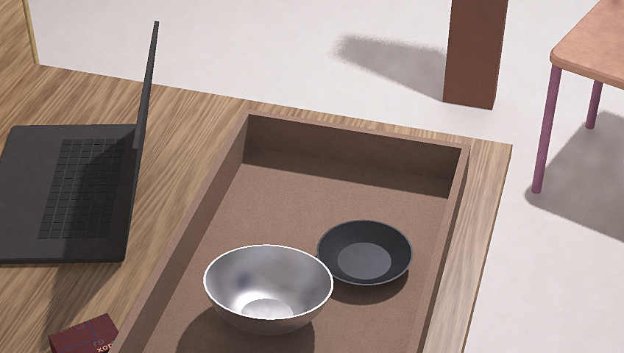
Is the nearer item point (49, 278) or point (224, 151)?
point (49, 278)

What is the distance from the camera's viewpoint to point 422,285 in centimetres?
165.4

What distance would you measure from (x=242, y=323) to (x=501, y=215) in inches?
65.04

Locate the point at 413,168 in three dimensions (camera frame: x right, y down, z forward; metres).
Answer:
(0.174, -0.015, 1.859)

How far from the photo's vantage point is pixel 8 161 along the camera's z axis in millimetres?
1879

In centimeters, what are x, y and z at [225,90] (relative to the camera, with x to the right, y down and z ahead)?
(-28.0, -27.8, 350.1)

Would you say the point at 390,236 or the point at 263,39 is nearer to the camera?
the point at 390,236

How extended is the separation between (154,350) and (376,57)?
224.9cm

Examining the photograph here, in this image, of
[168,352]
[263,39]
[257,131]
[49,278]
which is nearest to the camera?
[168,352]

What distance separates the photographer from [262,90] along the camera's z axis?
3504 mm

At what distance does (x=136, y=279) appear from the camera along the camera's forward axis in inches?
65.64

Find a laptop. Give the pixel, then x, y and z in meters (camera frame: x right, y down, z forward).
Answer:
(71,187), at (-0.405, 0.019, 1.822)

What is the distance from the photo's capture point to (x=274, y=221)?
69.66 inches

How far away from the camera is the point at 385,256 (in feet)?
5.575

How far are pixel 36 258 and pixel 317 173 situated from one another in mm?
493

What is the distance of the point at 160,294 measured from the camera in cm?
158.4

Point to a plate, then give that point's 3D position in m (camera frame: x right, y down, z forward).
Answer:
(365,252), at (0.084, 0.120, 1.706)

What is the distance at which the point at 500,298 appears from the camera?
2.768m

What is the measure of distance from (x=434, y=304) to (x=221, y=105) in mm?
633
